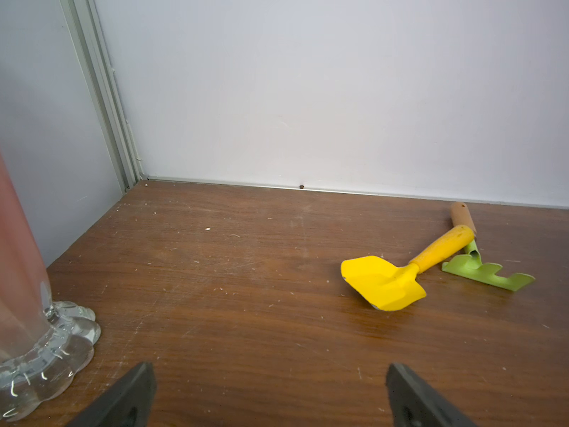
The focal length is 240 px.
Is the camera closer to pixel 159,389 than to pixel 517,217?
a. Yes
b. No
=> a
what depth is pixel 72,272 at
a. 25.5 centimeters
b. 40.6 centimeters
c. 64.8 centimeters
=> a
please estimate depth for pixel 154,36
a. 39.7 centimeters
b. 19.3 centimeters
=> a
